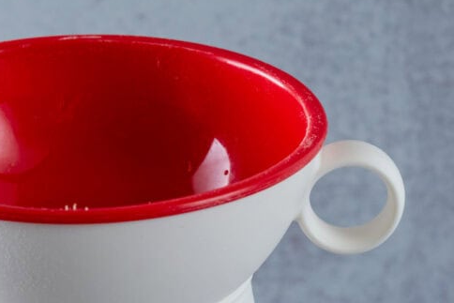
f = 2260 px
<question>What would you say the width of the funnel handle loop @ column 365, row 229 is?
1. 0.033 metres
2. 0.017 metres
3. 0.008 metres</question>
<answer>1</answer>
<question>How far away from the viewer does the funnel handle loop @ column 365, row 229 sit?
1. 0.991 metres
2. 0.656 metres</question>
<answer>2</answer>
